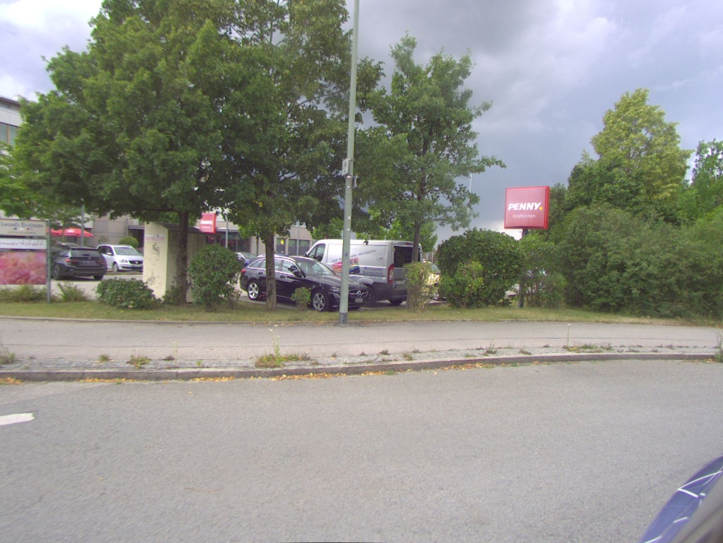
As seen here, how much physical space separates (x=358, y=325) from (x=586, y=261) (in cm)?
803

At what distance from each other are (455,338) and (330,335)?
2.17 m

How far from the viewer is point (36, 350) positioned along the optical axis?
5.58 metres

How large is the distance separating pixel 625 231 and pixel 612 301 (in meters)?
2.46

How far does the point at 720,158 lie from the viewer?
17133 mm

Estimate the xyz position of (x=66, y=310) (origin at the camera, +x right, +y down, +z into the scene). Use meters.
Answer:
(-5.60, 0.71, 8.18)

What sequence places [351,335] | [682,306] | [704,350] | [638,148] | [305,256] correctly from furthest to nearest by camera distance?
1. [638,148]
2. [305,256]
3. [682,306]
4. [704,350]
5. [351,335]

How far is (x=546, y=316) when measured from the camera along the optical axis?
1080 centimetres

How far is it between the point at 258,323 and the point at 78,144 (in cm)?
436

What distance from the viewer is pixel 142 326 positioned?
7.42 meters

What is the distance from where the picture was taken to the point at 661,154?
2148 cm

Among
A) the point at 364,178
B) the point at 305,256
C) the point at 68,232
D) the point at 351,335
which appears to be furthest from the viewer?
the point at 68,232

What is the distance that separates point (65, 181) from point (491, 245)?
420 inches

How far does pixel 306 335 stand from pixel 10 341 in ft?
13.9

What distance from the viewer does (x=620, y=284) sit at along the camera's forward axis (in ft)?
40.4

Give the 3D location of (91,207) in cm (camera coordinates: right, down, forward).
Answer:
(-578, -132, 921)

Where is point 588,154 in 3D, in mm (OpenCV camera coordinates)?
(11002, -5492, 22567)

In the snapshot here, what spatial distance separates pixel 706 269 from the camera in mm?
12133

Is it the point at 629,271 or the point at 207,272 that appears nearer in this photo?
the point at 207,272

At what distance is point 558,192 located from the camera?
62.8 feet

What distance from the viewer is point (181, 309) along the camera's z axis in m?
9.17

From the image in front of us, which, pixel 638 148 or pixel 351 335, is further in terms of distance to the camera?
pixel 638 148

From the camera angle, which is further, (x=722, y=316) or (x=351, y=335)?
(x=722, y=316)
